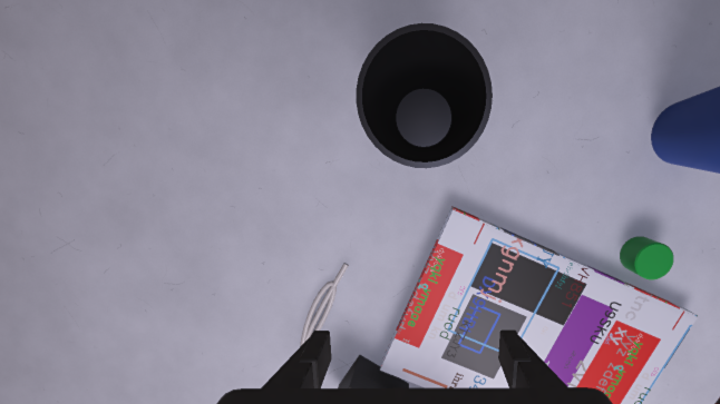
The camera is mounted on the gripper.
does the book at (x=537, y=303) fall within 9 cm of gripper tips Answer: nope
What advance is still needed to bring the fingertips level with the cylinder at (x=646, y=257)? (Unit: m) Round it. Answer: around 0.14 m
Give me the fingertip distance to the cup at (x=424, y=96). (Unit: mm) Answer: around 203 mm
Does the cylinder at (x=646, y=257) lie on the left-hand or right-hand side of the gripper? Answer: right
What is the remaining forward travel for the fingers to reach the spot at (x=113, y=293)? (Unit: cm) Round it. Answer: around 17 cm
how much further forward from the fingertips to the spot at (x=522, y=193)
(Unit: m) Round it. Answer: around 0.17 m
